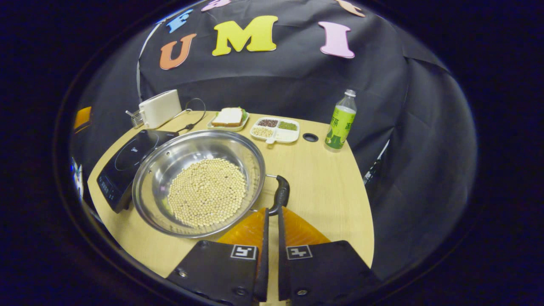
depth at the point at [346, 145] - 41.4 cm
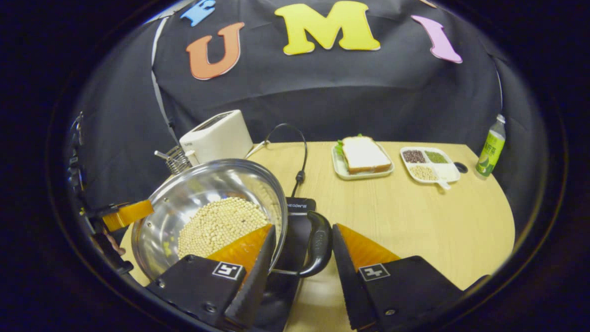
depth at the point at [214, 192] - 25.3 cm
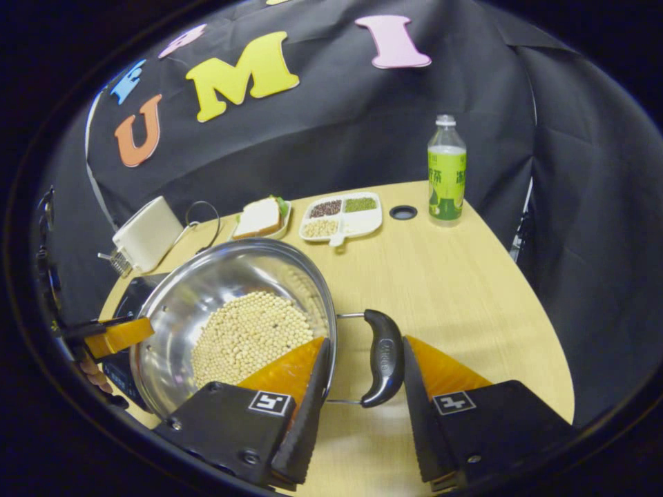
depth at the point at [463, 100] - 40.6 cm
